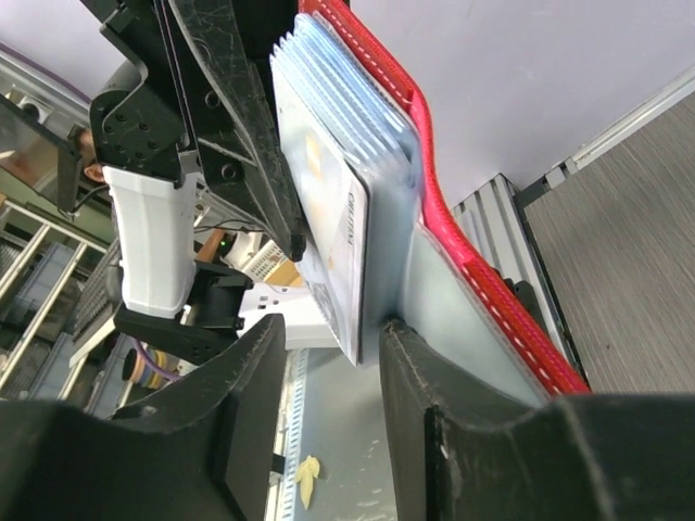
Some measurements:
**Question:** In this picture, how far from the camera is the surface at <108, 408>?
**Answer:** Around 3.36 m.

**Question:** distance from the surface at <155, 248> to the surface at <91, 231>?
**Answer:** Around 4.22 m.

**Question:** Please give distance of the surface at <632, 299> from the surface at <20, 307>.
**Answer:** Around 4.11 m.

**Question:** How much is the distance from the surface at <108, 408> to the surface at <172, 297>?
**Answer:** Around 3.50 m.

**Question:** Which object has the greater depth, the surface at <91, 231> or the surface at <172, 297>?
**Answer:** The surface at <91, 231>.

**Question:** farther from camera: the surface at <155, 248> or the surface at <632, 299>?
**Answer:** The surface at <632, 299>.

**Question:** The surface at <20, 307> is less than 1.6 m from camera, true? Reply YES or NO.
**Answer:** NO.

